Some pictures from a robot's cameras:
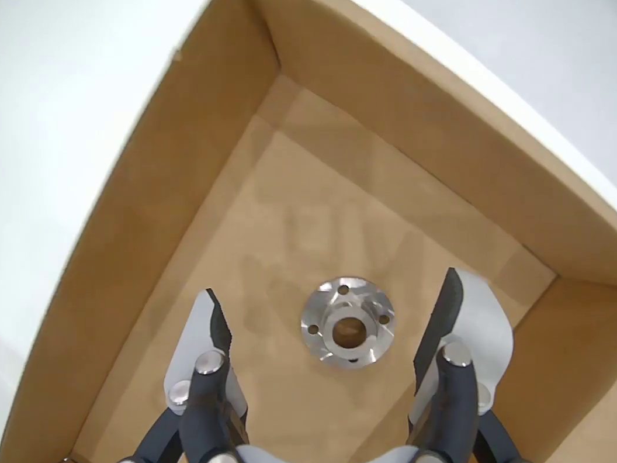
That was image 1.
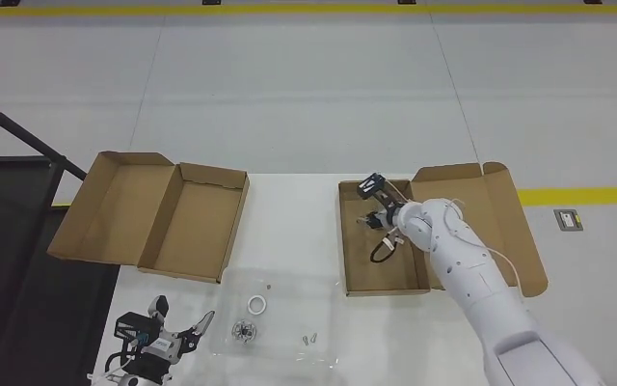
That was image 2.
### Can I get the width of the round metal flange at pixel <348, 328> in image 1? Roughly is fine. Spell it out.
five centimetres

